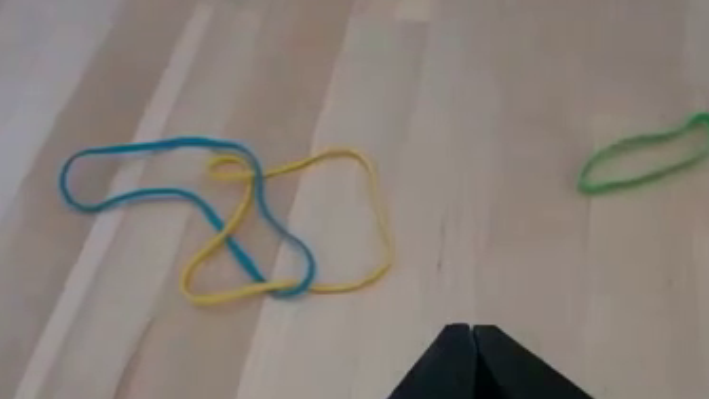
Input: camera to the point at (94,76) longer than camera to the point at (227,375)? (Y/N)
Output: Y.
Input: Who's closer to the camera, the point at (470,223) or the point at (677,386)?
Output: The point at (677,386).
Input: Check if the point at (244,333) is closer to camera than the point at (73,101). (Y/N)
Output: Y.
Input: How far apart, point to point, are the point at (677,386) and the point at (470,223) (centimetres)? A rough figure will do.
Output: 11 cm.
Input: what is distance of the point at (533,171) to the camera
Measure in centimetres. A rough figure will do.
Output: 30 cm.
